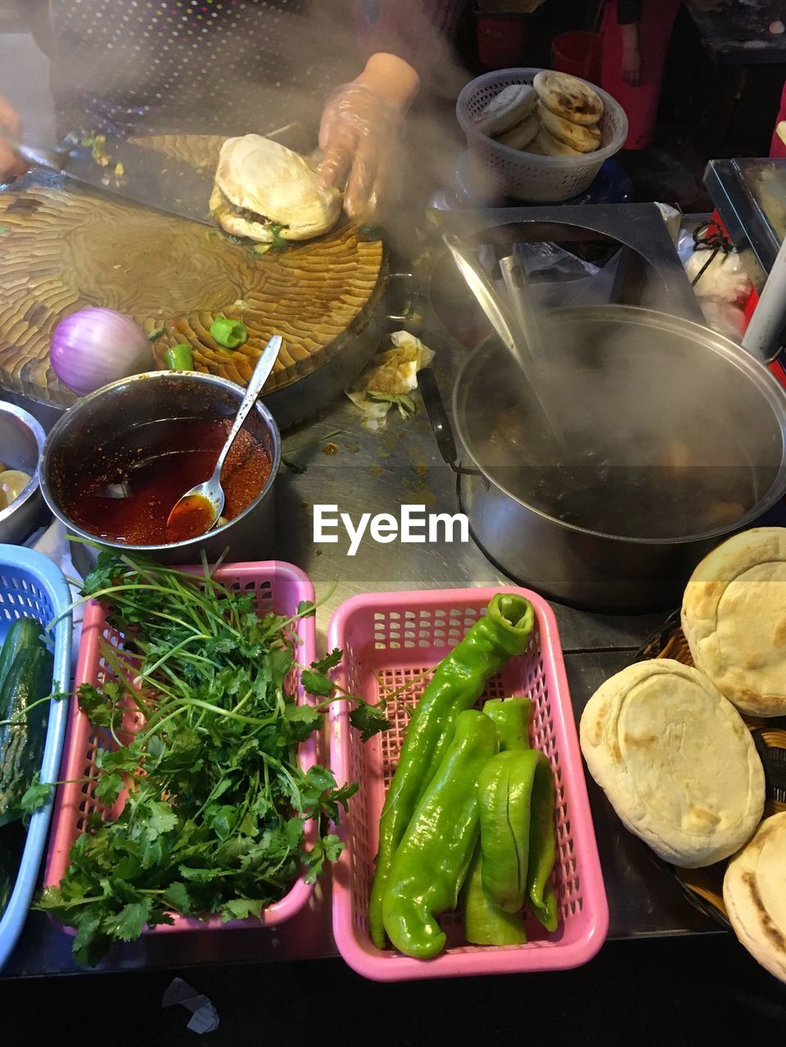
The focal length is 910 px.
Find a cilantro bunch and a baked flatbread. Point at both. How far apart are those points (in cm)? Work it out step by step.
Cilantro bunch: pixel (196, 760), depth ≈ 54.4 cm
Baked flatbread: pixel (675, 761), depth ≈ 54.4 cm
Offset across the image ≈ 28.6 cm
Depth offset = 54.4 − 54.4 = 0.0 cm
Distance = √(offset across the image² + depth offset²) = √(28.6² + 0.0²) = 28.6 cm
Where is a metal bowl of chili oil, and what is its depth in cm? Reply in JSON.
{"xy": [160, 465], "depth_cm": 66.5}
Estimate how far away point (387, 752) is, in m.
0.630
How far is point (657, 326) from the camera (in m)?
0.669
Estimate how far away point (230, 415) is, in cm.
67.2
